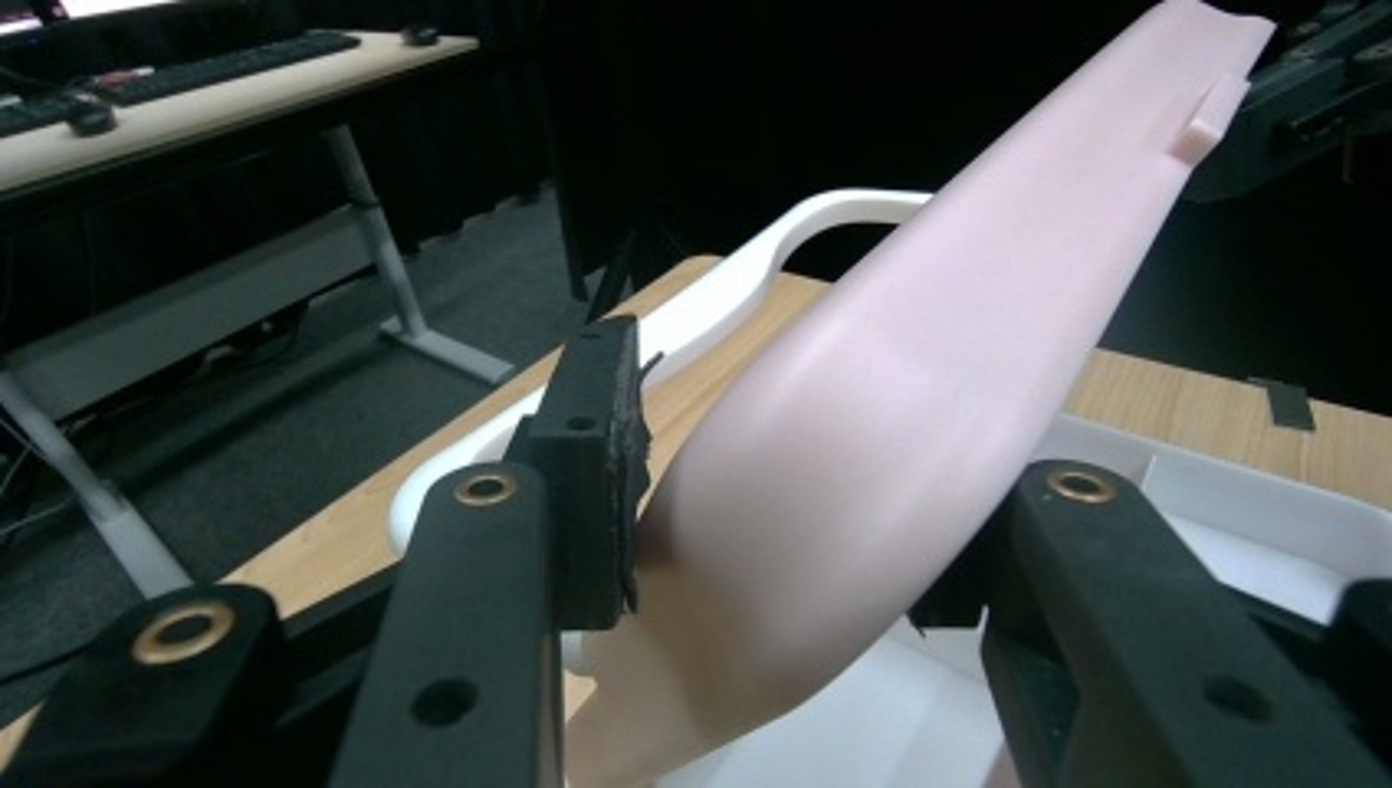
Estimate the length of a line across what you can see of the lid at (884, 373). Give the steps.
Physical span ≈ 3.1 cm
Endpoints: (809, 311), (1014, 481)
Span in pixels = √((1014 - 809)² + (481 - 311)²) = 266 px
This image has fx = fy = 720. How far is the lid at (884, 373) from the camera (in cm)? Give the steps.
Distance from the camera = focal length × physical span / span in pixels = 720 × 3.1 / 266 = 8.4 cm
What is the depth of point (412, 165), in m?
2.218
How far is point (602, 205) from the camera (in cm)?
150.1
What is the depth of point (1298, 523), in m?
0.236
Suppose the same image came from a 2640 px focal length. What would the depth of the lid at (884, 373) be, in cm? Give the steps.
Distance from the camera = focal length × physical span / span in pixels = 2640 × 3.1 / 266 = 30.8 cm
